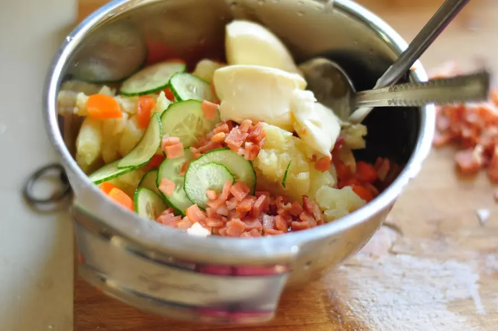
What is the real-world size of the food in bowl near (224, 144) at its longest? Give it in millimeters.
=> 182 millimeters or so.
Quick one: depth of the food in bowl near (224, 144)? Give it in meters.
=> Roughly 0.385 meters from the viewpoint.
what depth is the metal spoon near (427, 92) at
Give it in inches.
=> The depth is 13.1 inches.
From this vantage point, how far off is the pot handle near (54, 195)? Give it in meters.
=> Maybe 0.429 meters.
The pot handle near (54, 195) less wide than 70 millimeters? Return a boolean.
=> true
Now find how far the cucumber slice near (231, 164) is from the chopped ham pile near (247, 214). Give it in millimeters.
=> Estimated: 28 millimeters.
